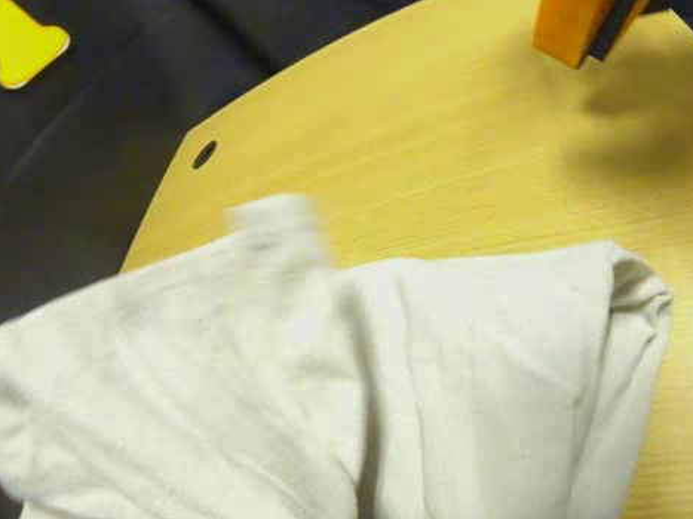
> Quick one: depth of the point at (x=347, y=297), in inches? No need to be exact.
7 in
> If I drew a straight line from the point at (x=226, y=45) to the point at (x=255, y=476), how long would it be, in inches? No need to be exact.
36 in
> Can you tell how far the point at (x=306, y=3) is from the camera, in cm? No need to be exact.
85 cm
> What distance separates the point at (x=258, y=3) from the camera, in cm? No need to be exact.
84 cm
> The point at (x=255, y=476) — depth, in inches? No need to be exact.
5 in
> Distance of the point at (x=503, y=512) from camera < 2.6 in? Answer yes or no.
no
